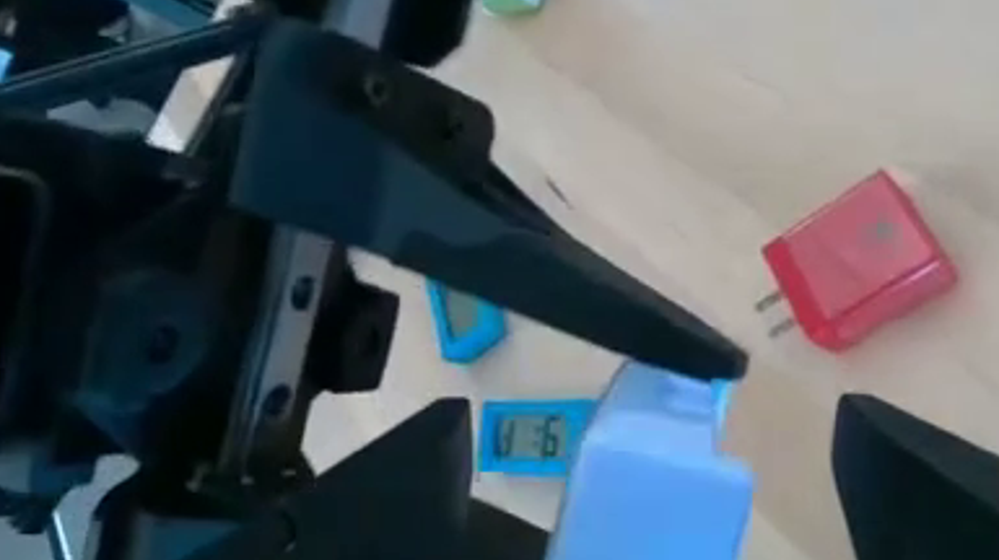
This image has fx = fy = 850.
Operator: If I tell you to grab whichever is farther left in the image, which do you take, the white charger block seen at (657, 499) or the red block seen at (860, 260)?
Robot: the white charger block
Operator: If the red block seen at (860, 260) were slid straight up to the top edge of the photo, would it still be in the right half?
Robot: yes
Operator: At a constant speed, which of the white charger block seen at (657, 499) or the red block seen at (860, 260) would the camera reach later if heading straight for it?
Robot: the red block
